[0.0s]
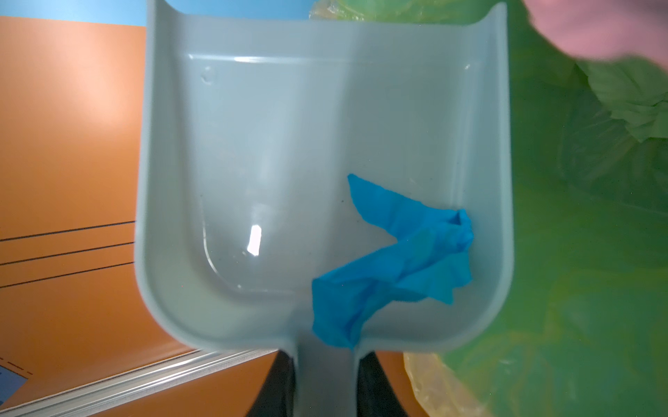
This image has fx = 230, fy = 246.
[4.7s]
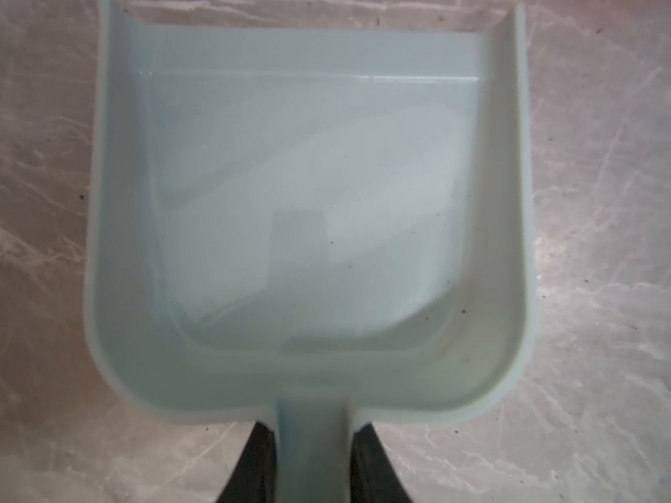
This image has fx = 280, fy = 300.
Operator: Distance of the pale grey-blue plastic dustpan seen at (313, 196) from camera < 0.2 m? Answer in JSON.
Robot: {"value": true}
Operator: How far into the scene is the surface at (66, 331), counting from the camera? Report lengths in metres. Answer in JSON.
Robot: {"value_m": 0.123}
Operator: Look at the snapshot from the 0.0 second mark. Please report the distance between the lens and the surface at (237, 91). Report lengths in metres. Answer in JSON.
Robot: {"value_m": 0.103}
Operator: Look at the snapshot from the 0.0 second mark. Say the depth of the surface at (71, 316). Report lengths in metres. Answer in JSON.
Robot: {"value_m": 0.383}
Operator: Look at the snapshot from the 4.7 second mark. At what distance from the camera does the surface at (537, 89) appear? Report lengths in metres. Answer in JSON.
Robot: {"value_m": 0.110}
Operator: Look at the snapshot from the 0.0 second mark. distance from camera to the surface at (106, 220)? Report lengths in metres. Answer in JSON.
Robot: {"value_m": 0.311}
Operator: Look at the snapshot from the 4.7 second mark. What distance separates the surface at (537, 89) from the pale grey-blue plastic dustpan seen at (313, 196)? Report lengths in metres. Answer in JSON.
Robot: {"value_m": 0.092}
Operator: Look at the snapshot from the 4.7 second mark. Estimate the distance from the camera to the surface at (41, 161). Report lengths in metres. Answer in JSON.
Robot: {"value_m": 0.110}
